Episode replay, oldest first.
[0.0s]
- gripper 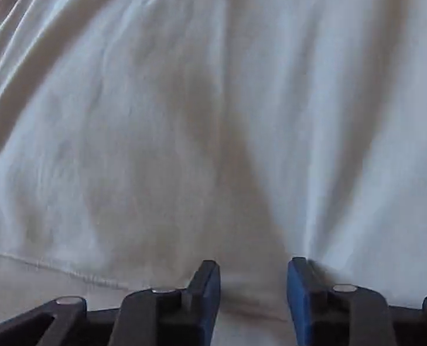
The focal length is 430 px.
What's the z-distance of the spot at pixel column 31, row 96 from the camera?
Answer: 26.2 cm
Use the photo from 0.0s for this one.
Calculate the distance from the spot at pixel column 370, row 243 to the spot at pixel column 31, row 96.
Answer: 22.6 cm
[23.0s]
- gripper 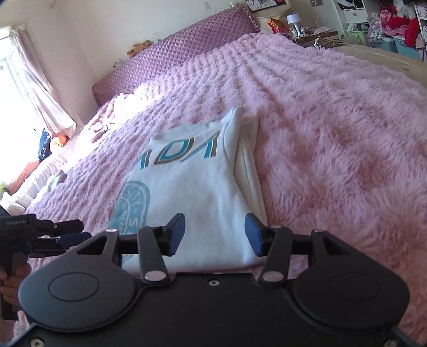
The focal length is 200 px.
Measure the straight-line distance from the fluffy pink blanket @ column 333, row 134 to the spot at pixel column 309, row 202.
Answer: 10.2 cm
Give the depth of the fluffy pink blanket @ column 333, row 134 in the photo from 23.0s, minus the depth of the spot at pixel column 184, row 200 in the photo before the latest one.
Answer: 3.8 cm
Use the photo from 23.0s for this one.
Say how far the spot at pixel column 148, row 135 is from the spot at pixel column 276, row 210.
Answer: 52.3 cm
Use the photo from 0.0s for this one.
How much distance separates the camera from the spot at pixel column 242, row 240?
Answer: 15.0 cm
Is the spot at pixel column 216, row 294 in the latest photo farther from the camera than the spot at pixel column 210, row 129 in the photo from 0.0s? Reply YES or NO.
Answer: NO
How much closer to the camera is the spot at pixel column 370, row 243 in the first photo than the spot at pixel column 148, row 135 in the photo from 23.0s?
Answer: 47.6 cm
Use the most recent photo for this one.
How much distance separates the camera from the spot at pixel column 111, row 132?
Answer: 107.9 cm
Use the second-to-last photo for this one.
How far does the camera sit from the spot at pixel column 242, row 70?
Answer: 17.8 cm
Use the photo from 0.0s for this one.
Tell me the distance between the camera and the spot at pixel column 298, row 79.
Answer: 16.1 cm
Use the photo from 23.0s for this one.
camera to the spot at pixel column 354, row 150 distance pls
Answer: 16.7 cm
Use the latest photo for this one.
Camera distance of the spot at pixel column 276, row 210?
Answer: 17.6 cm
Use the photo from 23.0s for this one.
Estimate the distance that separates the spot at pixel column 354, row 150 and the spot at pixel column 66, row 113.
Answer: 210.1 cm
